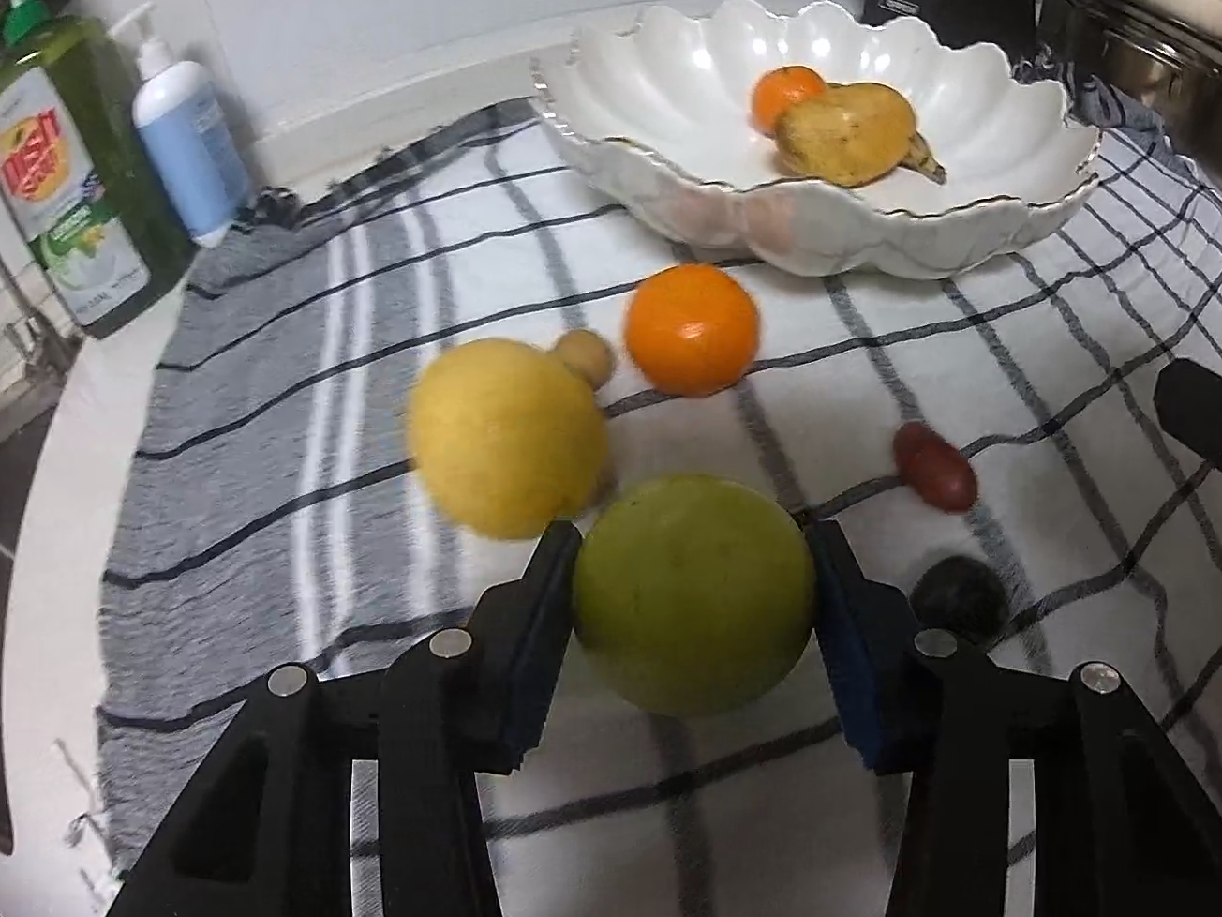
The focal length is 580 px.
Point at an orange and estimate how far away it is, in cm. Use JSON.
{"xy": [690, 323], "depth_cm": 17.9}
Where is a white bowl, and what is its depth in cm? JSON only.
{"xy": [648, 108], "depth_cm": 31.8}
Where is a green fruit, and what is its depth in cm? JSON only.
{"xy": [690, 578], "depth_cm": 8.8}
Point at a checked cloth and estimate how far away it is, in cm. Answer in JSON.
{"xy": [278, 527], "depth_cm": 16.3}
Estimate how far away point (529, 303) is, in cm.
23.3
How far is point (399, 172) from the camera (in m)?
0.298
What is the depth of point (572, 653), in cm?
14.1
